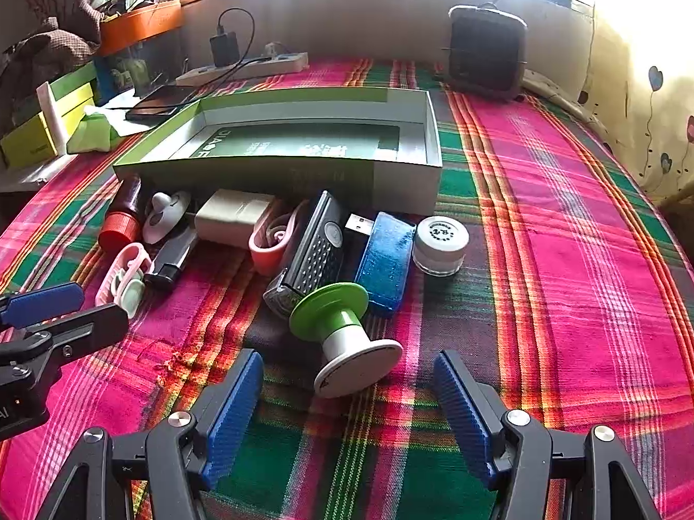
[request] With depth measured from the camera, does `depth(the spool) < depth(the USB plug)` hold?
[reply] yes
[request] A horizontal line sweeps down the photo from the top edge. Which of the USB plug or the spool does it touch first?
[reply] the USB plug
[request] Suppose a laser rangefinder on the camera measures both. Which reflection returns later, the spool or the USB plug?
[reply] the USB plug
